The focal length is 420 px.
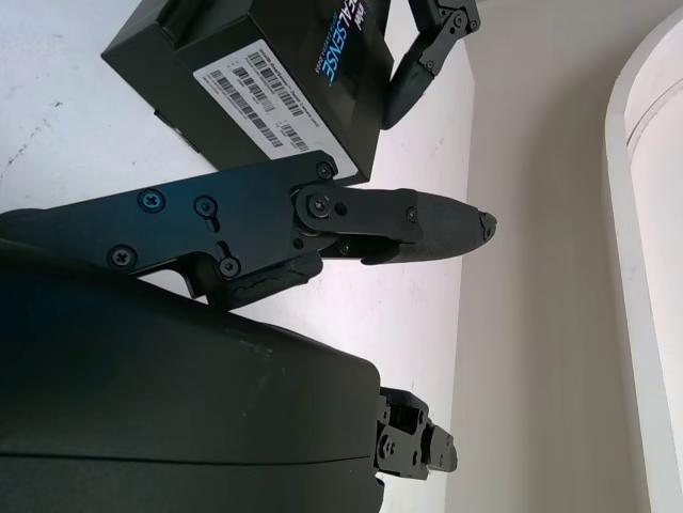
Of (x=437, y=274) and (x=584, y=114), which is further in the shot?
(x=584, y=114)

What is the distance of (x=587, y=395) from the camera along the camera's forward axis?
639 millimetres

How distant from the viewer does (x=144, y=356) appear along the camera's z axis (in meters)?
0.058

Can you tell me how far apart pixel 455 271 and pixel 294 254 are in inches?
22.90

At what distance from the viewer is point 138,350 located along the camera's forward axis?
0.057 metres

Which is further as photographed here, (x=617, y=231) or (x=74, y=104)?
(x=617, y=231)

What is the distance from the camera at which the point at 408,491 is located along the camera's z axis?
0.463 metres

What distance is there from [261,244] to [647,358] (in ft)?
2.021

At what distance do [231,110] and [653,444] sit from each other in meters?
0.580

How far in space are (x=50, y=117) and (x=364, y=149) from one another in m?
0.138

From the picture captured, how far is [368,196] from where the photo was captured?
0.304 ft

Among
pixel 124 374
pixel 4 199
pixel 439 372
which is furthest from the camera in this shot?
pixel 439 372

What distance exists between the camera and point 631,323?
0.556m

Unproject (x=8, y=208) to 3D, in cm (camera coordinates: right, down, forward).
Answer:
(-11.6, -1.7, 14.1)

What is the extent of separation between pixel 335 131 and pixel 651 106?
823 millimetres

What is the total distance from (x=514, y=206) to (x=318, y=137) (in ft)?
2.280

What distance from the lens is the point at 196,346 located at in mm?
64

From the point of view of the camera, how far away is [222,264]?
0.074 metres

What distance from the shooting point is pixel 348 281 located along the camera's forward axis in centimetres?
34.6

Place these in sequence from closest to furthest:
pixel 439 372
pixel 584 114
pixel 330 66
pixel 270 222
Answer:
pixel 270 222 < pixel 330 66 < pixel 439 372 < pixel 584 114

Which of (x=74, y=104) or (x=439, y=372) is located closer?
(x=74, y=104)

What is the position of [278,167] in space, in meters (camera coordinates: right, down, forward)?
(-0.014, -0.018, 0.083)

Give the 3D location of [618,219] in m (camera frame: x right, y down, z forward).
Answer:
(0.396, -0.056, 0.614)
